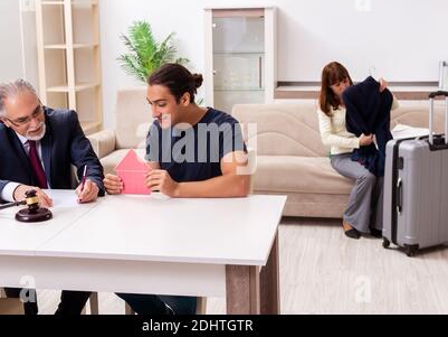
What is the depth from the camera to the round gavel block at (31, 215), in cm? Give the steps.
Edge pixels: (15, 215), (52, 215)
Physical size across the line of sight: about 13.2 cm
Size in the image = 52 - 15 = 37 px
Focal length: about 700 px
Distance = focal length * physical size / size in the image = 700 * 13.2 / 37 = 249.7 cm
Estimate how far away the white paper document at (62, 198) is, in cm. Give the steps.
Edge pixels: (45, 192), (75, 191)
Physical size across the line of sight: about 12.2 cm
Size in the image = sqrt((75 - 45)^2 + (192 - 191)^2) = 30 px
Distance = focal length * physical size / size in the image = 700 * 12.2 / 30 = 284.7 cm
